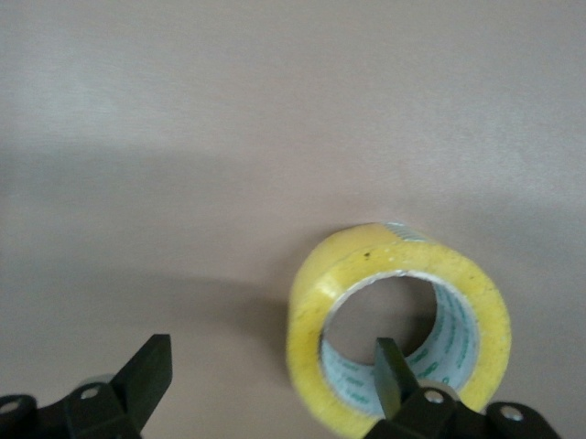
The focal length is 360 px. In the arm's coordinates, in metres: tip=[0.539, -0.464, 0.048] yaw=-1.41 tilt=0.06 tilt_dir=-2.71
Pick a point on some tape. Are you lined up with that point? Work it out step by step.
Tape: pixel (311, 312)
Spot straight below the gripper: (277, 315)
Gap right in the image ≈ 0.018 m
Gap up in the image ≈ 0.023 m
Image right, in the arm's axes = (cos(yaw), sin(yaw)) = (cos(-1.41), sin(-1.41)) = (0.160, -0.987)
Image up, in the arm's axes = (-sin(yaw), cos(yaw)) = (0.987, 0.160)
Move = gap right × image right + gap up × image up = 0.018 × (0.160, -0.987) + 0.023 × (0.987, 0.160) = (0.026, -0.014) m
New position = tip + move = (0.539, -0.464) + (0.026, -0.014) = (0.565, -0.478) m
Distance to move = √(0.026² + (-0.014)²) = 0.030 m
Lined up (within 0.02 m)? 0.030 ≥ 0.02, so no
